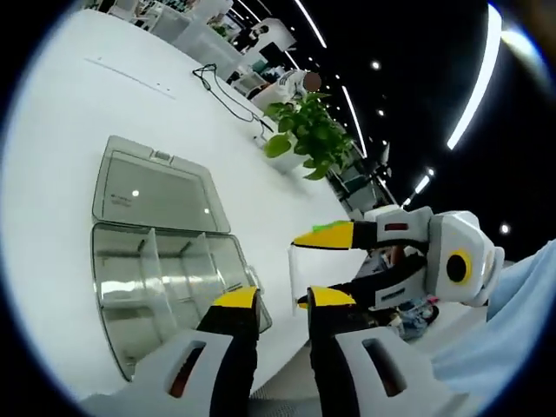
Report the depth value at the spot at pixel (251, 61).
approximately 268.3 cm
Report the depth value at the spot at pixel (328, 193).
approximately 144.7 cm
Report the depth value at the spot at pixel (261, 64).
approximately 279.6 cm
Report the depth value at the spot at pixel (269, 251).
approximately 33.6 cm
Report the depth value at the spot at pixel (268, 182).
approximately 52.5 cm
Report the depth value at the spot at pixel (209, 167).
approximately 32.2 cm
